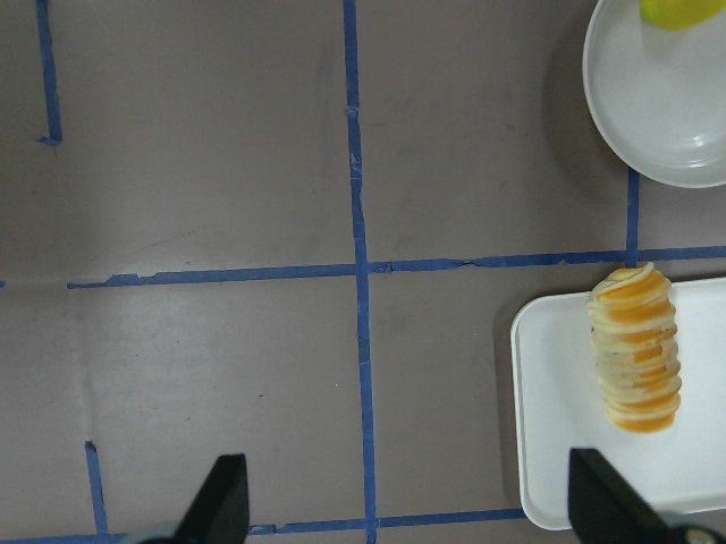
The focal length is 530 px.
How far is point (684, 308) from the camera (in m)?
0.471
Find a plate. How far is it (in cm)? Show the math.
Location: (653, 79)
Edges: (654, 26), (654, 178)
Apparent size = 178 - 26 = 152 px
Actual size ≈ 12.4 cm
Depth = focal length * actual size / apparent size = 530 * 12.4 / 152 = 43.2 cm
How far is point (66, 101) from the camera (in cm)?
42.5
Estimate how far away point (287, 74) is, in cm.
42.9
